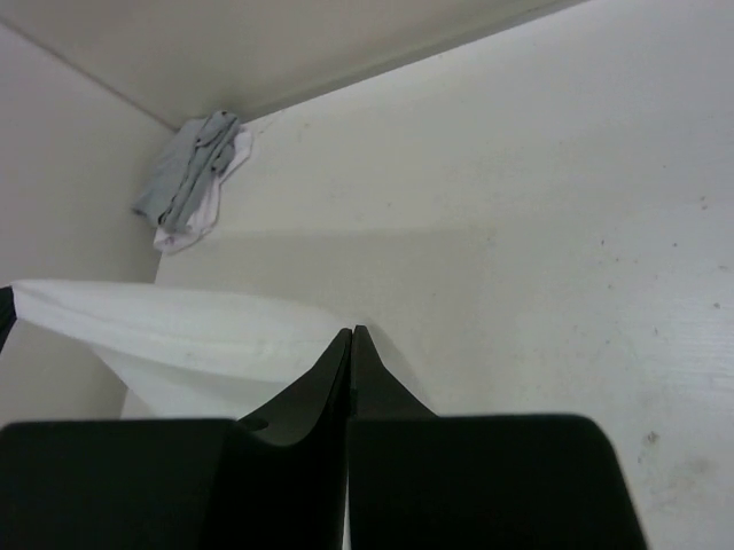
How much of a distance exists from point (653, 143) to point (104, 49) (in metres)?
0.767

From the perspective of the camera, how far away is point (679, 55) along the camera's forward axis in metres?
0.394

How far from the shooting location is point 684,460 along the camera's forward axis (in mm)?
313

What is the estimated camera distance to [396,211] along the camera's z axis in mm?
520

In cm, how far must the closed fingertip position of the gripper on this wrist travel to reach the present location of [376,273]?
36.2

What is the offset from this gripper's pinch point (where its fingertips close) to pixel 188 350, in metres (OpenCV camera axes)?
(-0.100, 0.022, 0.114)

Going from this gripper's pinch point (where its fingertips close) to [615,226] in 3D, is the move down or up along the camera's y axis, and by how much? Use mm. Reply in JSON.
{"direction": "up", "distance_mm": 64}

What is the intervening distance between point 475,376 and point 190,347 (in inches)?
10.09

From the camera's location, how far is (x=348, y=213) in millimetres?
561

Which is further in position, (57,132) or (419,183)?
(57,132)

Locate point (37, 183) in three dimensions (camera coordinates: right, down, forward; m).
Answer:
(-0.522, -0.150, 0.701)

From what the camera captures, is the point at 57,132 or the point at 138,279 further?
the point at 138,279

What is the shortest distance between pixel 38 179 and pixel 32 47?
0.209m

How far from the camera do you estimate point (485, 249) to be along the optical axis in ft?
1.457

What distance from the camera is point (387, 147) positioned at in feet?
1.831

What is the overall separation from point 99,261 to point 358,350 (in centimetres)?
80.3

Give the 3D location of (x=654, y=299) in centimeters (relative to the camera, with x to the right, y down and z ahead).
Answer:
(22.4, 1.6, 35.1)

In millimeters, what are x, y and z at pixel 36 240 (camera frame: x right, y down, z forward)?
(-521, -61, 697)

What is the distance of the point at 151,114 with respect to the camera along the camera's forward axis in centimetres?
85.9

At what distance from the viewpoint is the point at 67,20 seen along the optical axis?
0.647m

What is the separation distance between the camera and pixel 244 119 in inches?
30.18

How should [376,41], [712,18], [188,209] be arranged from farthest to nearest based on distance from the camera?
1. [188,209]
2. [376,41]
3. [712,18]

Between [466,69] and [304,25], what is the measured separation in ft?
0.747

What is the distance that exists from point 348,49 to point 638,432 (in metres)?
0.566

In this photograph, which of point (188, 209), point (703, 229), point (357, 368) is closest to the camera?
point (357, 368)

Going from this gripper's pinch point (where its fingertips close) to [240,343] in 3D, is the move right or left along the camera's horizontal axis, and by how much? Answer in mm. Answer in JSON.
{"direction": "left", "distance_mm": 68}

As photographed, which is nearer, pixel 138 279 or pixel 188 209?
pixel 188 209
